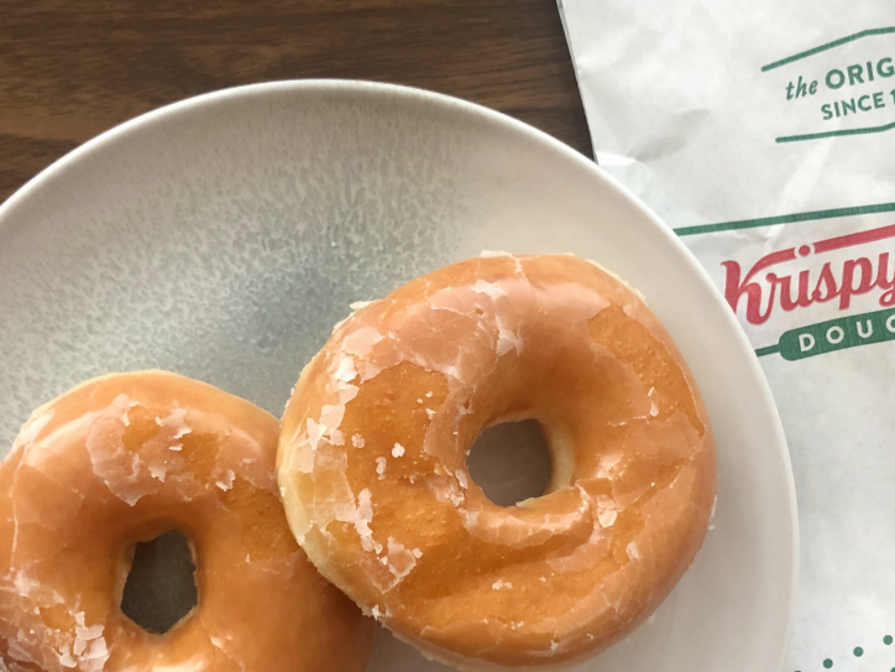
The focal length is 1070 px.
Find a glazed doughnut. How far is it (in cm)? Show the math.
Position in the image: (429, 427)
Edges: (281, 442), (713, 482)
Span in the image = sqrt((713 - 281)**2 + (482 - 442)**2) = 434 px
Physical span ~ 9.0 cm
Depth = focal length * physical span / span in the image = 1070 * 9.0 / 434 = 22.2 cm
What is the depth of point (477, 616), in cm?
21.7
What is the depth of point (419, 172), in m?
0.253
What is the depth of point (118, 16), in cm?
25.7
